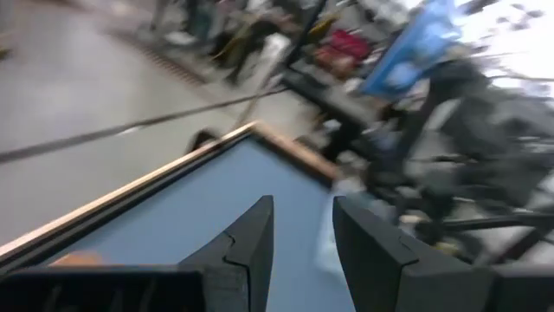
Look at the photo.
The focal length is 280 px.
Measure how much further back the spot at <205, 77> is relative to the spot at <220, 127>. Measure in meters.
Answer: 0.96 m
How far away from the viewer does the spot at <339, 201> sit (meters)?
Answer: 0.10 m
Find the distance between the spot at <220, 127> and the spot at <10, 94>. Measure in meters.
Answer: 1.48 m
